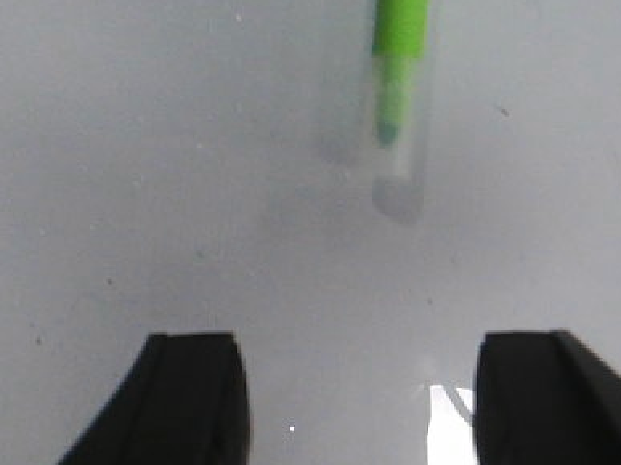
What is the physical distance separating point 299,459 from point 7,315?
10.2cm

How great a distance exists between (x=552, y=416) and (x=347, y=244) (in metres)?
0.155

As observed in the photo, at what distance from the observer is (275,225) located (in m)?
0.251

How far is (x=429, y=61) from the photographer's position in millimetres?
247

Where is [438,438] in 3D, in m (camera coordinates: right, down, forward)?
(0.039, 0.063, 0.246)

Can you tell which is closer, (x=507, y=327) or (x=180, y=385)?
(x=180, y=385)

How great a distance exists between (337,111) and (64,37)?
9.1cm

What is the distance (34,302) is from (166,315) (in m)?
0.042

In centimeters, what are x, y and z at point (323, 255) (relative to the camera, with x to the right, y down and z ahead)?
(0.4, 0.7, 25.0)

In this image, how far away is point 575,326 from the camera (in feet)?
0.798

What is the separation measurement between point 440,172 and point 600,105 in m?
0.054

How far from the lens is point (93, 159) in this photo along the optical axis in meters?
0.255

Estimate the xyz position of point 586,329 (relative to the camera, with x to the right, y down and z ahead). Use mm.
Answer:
(85, 30, 243)

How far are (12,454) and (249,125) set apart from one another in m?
0.126

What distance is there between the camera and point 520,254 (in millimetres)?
246

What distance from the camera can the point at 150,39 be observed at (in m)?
0.254

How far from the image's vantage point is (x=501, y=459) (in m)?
0.101

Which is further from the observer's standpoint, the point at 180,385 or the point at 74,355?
the point at 74,355

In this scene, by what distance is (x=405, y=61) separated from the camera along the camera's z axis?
24.7cm

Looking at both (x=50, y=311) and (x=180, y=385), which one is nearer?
(x=180, y=385)

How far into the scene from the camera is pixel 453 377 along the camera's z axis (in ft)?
0.807
